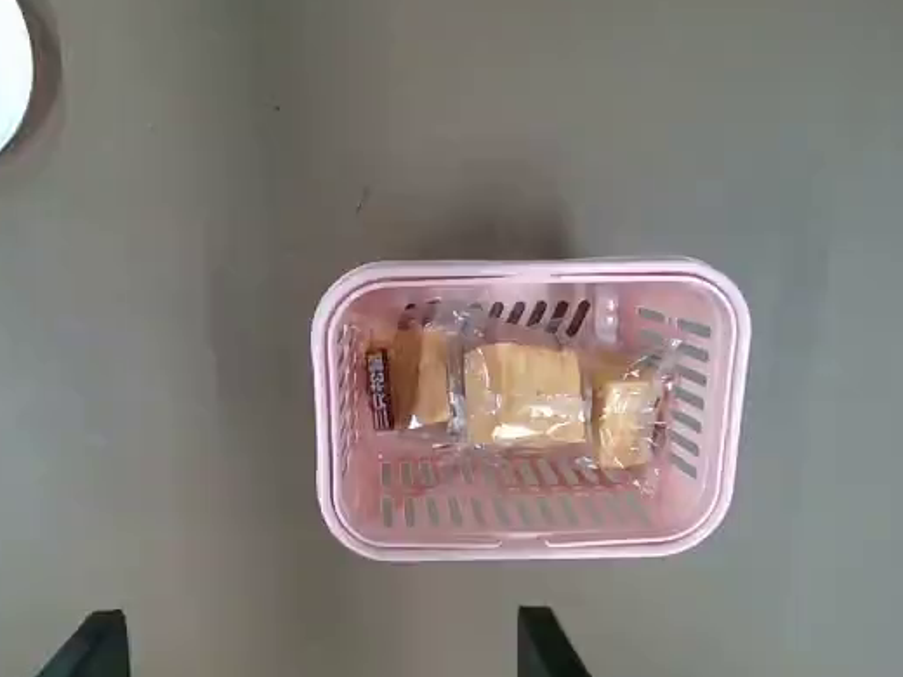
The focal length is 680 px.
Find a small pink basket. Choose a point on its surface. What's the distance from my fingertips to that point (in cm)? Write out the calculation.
Where the fingertips would meet: pixel (328, 611), depth: about 15.6 cm
Small pink basket: pixel (400, 504), depth: about 50.9 cm
Forward = object depth - fingertip depth = 50.9 - 15.6 = 35.3 cm
Right of the fingertips: about 3.5 cm
Down from the fingertips: about 4.2 cm
Total distance = sqrt(forward^2 + right^2 + down^2) = sqrt(35.3^2 + 3.5^2 + 4.2^2) = 35.7 cm
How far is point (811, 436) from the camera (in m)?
0.581
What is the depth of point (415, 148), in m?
0.536
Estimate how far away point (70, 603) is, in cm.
63.9
